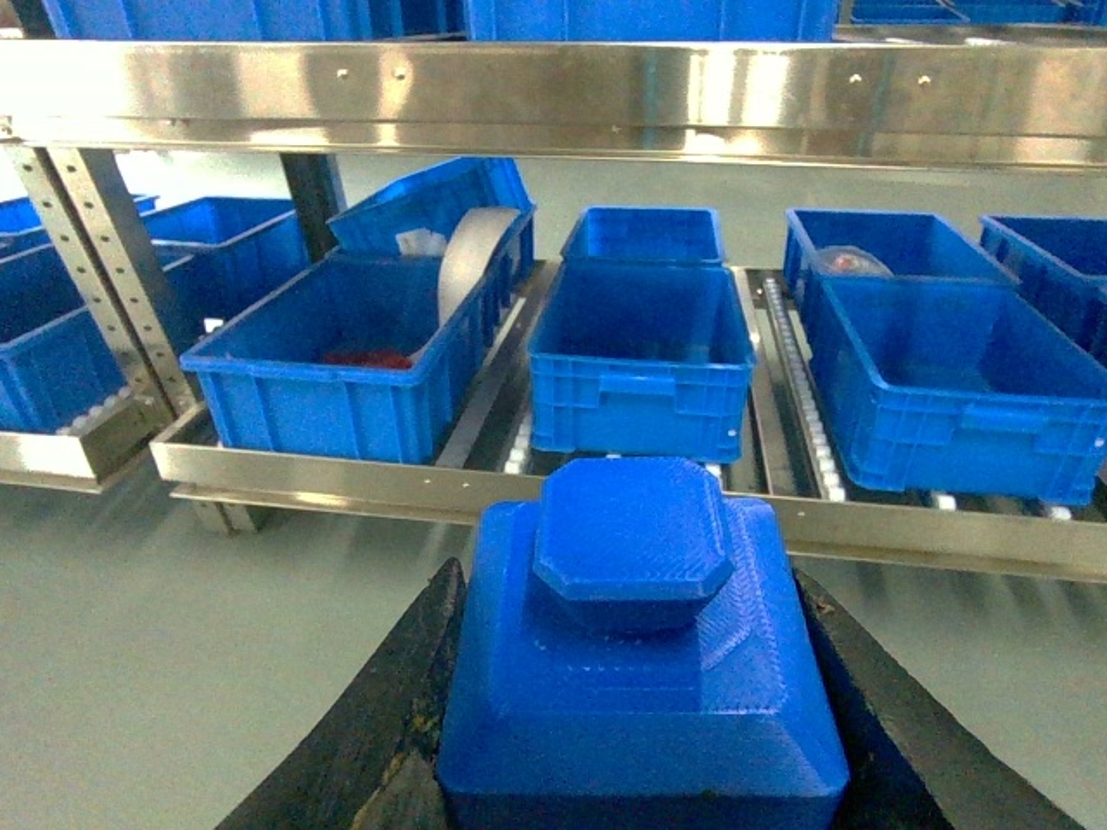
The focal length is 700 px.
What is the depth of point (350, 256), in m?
1.423
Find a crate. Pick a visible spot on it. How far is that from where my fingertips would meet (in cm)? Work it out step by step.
Where the fingertips would meet: pixel (629, 589), depth ≈ 10.0 cm
Crate: pixel (654, 393), depth ≈ 99.5 cm
Ahead = object depth − fingertip depth = 99.5 − 10.0 = 89.5 cm
Right of the fingertips ≈ 11.3 cm
Down from the fingertips ≈ -7.8 cm
Straight-line distance = √(ahead² + right² + down²) = √(89.5² + 11.3² + (-7.8)²) = 90.5 cm
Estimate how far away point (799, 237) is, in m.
1.511
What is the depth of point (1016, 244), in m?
1.507
